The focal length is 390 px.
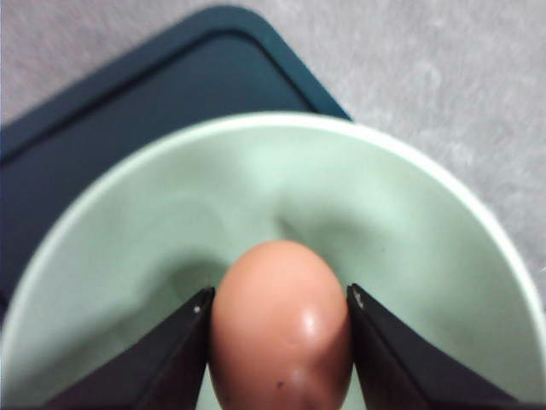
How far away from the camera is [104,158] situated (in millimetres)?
164

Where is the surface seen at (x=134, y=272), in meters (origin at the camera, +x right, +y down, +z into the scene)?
(-0.048, 0.022, 0.125)

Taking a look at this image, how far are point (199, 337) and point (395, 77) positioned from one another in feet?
0.494

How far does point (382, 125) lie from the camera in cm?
18.2

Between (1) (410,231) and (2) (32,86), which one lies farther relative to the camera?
(2) (32,86)

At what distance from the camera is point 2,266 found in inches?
5.93

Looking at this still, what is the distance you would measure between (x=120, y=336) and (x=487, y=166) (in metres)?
0.169

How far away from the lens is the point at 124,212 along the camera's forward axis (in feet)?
0.359

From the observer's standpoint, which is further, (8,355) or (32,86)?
(32,86)

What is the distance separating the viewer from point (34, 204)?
0.157 m

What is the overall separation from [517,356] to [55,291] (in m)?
0.122

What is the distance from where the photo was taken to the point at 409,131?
0.600 feet

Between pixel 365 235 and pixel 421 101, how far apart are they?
8.6 cm

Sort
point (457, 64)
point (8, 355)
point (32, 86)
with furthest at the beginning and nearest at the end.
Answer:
point (457, 64)
point (32, 86)
point (8, 355)

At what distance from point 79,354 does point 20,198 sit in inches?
3.18

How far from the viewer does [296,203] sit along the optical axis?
0.457ft

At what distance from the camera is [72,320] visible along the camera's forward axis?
0.107m

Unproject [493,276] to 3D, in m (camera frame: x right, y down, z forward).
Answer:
(0.058, 0.020, 0.108)

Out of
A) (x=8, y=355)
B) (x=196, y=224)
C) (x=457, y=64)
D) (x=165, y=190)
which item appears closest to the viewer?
(x=8, y=355)

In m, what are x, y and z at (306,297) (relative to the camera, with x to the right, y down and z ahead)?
(0.006, 0.025, 0.103)

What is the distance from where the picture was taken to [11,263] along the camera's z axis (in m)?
0.151

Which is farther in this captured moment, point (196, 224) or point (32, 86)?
point (32, 86)

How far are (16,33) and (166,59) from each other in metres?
0.072
